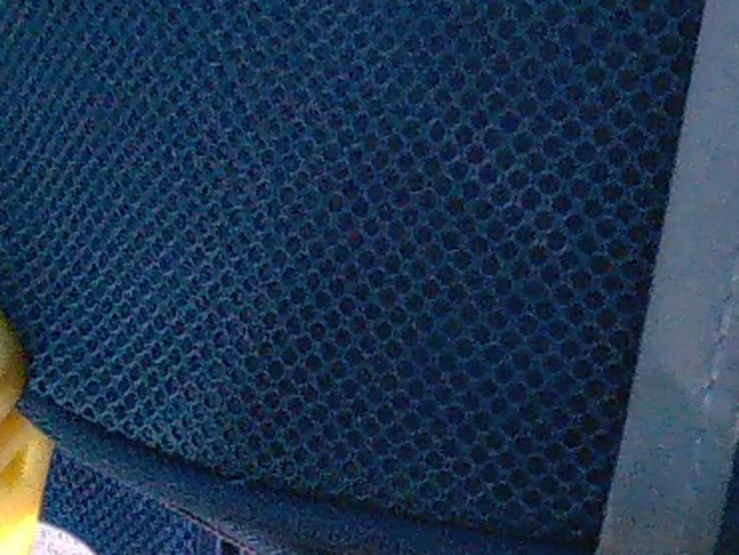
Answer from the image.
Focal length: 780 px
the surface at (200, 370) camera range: 9 centimeters.
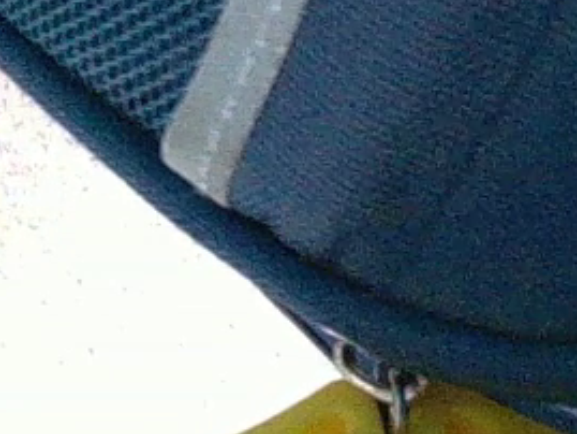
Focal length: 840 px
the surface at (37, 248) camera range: 38 centimeters.
